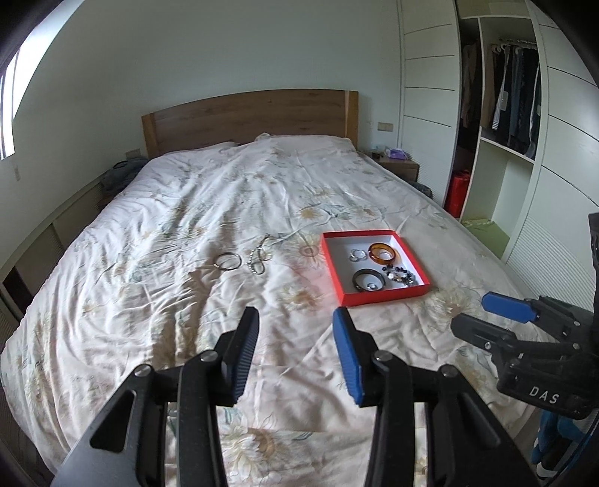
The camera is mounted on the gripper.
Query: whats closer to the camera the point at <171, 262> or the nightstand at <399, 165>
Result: The point at <171, 262>.
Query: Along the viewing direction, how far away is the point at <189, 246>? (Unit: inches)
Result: Roughly 24.3 in from the viewpoint.
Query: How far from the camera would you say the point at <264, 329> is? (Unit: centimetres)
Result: Maybe 40.0 cm.
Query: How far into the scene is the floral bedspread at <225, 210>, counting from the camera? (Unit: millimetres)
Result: Estimated at 744 mm.
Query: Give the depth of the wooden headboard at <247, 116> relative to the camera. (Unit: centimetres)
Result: Close to 161.7 cm.
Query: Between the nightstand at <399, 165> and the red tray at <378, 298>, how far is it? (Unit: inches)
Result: Somewhere around 67.2 in.
